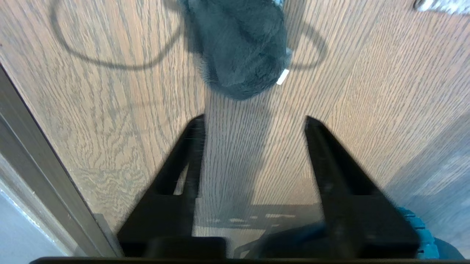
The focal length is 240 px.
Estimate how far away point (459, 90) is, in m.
0.295
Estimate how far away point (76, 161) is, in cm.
35.5
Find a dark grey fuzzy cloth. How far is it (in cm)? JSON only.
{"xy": [235, 35], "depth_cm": 19.0}
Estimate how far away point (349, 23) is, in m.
0.230
